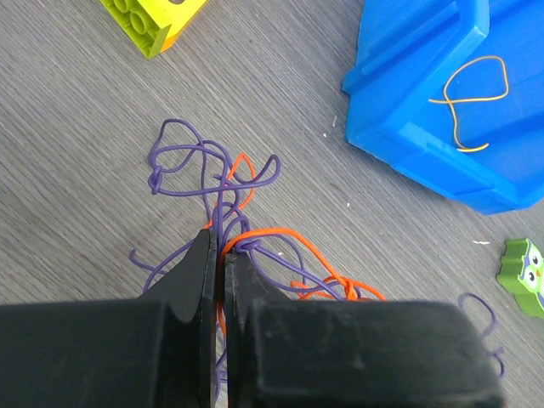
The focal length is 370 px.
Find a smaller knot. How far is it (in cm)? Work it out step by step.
Pixel: (155, 178)
Opposite edges: (155, 167), (155, 194)
Apparent size = 194 − 167 = 27 px
True size ≈ 1.6 cm
Distance from the camera = focal length × true size ÷ apparent size = 370 × 1.6 ÷ 27 = 21.9 cm
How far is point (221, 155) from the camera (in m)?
0.234
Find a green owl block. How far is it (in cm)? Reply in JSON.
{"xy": [528, 278], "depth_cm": 32.4}
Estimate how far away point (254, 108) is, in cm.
25.9
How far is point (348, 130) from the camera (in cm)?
26.8
